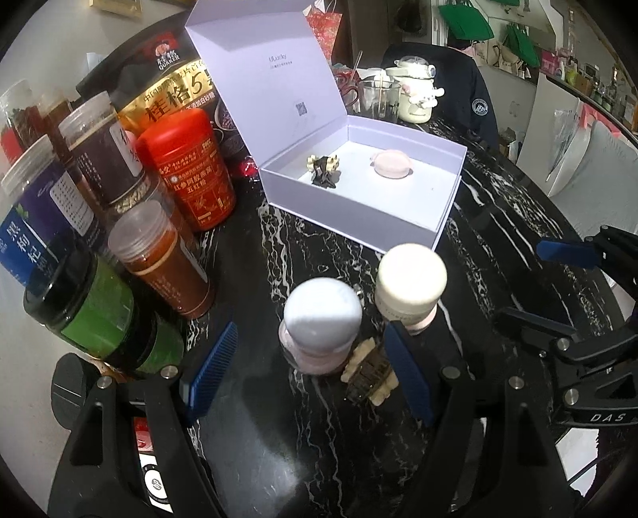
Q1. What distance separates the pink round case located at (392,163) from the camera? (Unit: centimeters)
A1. 33cm

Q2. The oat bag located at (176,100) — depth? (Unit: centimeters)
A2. 25cm

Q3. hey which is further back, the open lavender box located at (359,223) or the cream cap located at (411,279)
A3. the open lavender box

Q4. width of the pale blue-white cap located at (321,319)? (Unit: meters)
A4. 0.05m

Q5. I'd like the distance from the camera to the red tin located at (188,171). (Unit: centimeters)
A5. 25cm

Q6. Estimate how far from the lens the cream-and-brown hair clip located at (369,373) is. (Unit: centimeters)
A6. 16cm

